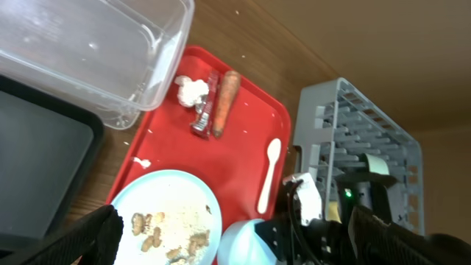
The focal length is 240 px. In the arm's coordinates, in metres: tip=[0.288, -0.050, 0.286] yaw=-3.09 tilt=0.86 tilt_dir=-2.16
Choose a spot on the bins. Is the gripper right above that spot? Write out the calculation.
Bins: at (81, 48)
Spot straight below the gripper: (115, 189)
Error right in the image ≈ -0.064 m
Error up in the image ≈ 0.196 m
Image right, in the arm's axes = (cos(yaw), sin(yaw)) = (cos(-3.09), sin(-3.09)) = (-0.999, -0.052)
Image up, in the arm's axes = (-sin(yaw), cos(yaw)) = (0.052, -0.999)
Move = error right × image right + error up × image up = -0.064 × (-0.999, -0.052) + 0.196 × (0.052, -0.999) = (0.074, -0.192) m
Goal = tip + move = (0.288, -0.050) + (0.074, -0.192) = (0.362, -0.242) m
Distance to move = √(0.074² + (-0.192)²) = 0.206 m
Lined up (within 0.02 m)? 0.206 ≥ 0.02, so no
